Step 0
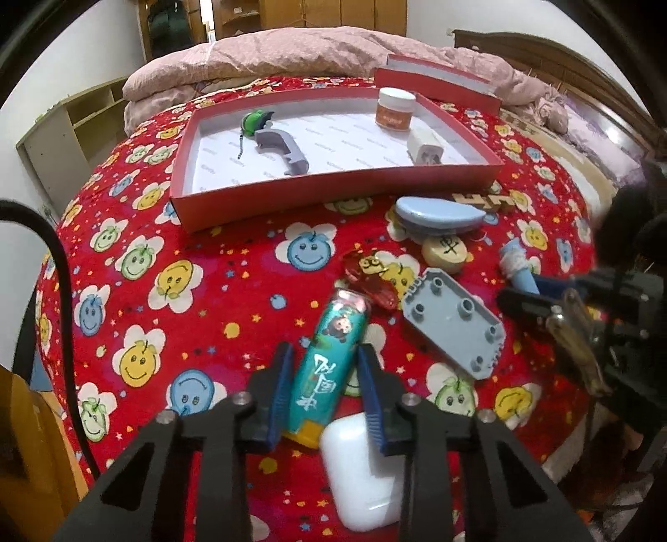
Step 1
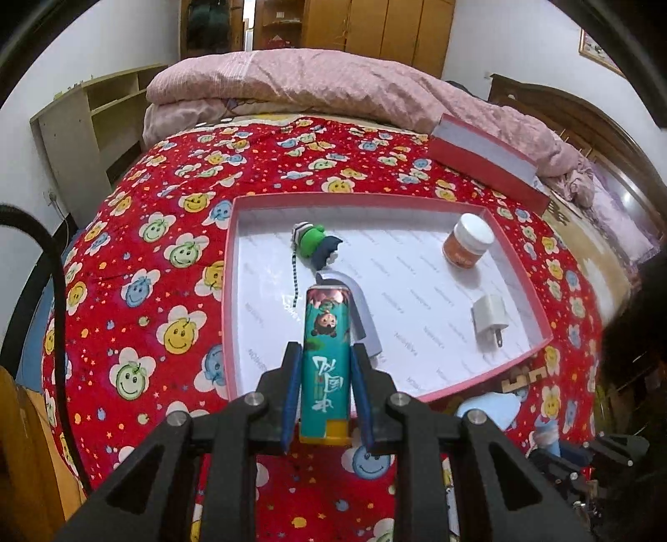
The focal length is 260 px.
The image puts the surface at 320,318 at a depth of 125 millimetres.
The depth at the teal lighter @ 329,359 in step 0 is 114 millimetres.
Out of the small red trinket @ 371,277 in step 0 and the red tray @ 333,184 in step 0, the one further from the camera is the red tray.
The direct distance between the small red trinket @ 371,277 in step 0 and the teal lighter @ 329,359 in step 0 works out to 49 millimetres.
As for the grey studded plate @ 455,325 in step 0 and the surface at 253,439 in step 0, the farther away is the grey studded plate @ 455,325 in step 0.
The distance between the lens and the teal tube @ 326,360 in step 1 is 114 millimetres.
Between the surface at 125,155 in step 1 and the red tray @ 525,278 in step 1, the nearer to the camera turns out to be the red tray @ 525,278 in step 1.
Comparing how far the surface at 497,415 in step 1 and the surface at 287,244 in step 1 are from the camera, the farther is the surface at 287,244 in step 1.
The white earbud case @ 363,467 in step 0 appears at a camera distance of 80 millimetres.
